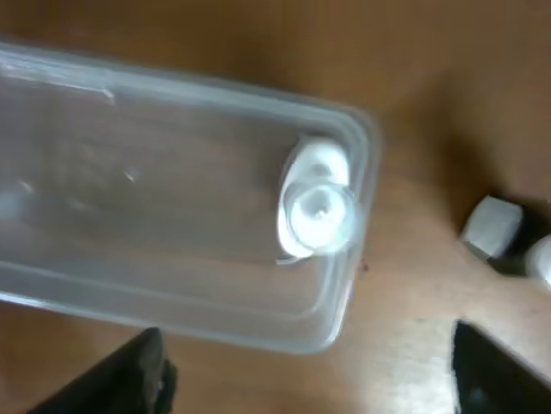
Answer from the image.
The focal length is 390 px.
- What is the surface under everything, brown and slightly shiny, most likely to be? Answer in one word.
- Table
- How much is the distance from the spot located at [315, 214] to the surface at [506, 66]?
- about 7.8 inches
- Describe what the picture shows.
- A clear plastic container holding a small white object with a round, clear part sits on a brown surface, with a black and white object to its right and dark gripper fingers at the bottom edge.
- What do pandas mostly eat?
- Giant pandas mostly eat bamboo.
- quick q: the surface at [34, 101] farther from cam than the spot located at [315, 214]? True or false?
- true
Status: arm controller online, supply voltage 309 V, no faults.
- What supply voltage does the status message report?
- The reported supply voltage is 309 V.
